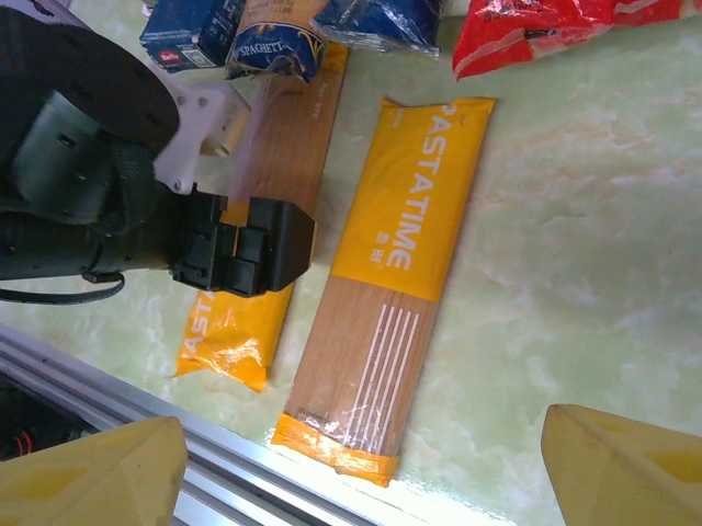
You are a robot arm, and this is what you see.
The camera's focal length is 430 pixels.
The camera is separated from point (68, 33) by 0.16 metres.
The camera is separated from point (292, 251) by 0.28 metres.
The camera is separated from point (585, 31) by 0.20 metres.
